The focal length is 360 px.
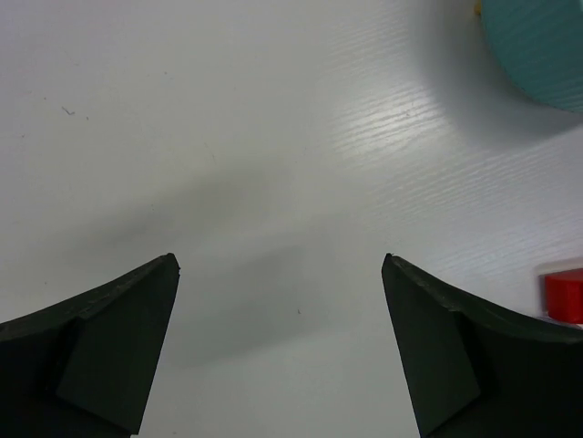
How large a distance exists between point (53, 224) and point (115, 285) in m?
0.202

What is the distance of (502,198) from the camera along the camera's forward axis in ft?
0.823

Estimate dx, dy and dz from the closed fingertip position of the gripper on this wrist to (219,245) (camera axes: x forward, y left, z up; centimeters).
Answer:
(11.4, 4.8, -0.1)

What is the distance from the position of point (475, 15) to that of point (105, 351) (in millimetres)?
277

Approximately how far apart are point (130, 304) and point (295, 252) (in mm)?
163

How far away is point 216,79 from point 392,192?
0.146 metres

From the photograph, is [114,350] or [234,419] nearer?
[114,350]

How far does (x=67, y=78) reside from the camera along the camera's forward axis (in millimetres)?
248

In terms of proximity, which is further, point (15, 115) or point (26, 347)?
point (15, 115)

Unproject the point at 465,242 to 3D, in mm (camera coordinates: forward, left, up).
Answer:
(257, -123, -17)

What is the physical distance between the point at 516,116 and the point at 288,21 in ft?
0.553

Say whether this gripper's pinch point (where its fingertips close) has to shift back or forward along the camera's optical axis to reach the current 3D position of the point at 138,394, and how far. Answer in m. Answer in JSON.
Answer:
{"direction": "back", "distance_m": 0.037}

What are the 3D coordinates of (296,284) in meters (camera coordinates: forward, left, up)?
(0.266, -0.001, -0.048)

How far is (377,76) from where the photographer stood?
24.1 cm

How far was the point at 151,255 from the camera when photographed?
0.873 ft

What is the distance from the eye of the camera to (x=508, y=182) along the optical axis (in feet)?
0.817

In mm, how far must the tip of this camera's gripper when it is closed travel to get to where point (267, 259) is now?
116

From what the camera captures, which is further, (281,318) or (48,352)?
(281,318)

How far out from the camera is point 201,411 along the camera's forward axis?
0.285 metres

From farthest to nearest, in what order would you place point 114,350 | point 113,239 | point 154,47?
point 113,239 > point 154,47 > point 114,350

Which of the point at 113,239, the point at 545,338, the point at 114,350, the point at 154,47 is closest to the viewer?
the point at 545,338

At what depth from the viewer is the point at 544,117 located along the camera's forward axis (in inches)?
9.52

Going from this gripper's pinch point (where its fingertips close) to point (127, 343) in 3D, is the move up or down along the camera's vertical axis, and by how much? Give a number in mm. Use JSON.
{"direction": "down", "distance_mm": 18}

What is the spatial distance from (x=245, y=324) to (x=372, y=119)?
176 mm

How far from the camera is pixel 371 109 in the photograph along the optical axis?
0.245 metres

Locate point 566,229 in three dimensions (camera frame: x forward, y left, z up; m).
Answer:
(0.253, -0.194, -0.007)

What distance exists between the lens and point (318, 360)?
275 millimetres
